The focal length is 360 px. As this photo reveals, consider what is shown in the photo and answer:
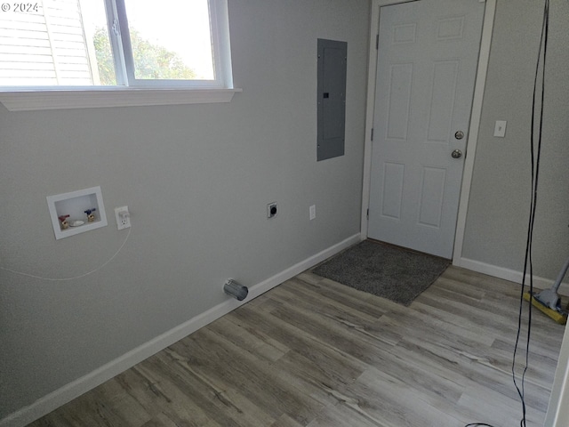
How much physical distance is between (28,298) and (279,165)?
1.59 metres

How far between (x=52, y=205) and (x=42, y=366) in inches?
28.8

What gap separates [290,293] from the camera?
2.60 metres

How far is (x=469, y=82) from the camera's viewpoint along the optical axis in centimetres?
256

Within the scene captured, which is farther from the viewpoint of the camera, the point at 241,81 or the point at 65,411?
the point at 241,81

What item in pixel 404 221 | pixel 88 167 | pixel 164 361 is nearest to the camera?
pixel 88 167

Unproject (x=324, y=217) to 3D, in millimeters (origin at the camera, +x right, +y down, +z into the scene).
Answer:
(342, 34, 3021)

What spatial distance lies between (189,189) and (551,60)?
91.8 inches

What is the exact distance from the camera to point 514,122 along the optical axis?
242 cm

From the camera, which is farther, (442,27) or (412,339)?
(442,27)

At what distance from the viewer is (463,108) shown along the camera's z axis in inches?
103

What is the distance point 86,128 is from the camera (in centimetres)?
154

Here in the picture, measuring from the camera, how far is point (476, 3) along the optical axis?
2.41 metres

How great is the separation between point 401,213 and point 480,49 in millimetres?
1379

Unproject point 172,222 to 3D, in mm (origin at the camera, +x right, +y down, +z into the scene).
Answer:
(-608, 51, 1947)

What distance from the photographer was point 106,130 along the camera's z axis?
5.26 ft

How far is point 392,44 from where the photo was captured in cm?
286

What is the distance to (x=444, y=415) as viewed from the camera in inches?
62.2

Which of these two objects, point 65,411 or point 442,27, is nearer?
point 65,411

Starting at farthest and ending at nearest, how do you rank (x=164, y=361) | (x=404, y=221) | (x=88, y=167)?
(x=404, y=221)
(x=164, y=361)
(x=88, y=167)

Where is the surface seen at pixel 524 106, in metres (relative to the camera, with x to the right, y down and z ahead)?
(1.58, -0.71, 2.36)

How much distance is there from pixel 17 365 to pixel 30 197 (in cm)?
72

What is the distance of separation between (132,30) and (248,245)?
4.55ft
